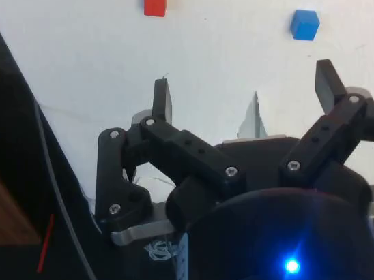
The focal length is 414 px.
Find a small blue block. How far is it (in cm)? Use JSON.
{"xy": [305, 24], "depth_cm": 56.8}
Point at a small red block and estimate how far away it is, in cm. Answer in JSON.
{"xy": [156, 1], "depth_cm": 54.8}
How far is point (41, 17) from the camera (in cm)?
60.7
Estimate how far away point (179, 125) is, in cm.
75.3
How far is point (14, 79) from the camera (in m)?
1.37
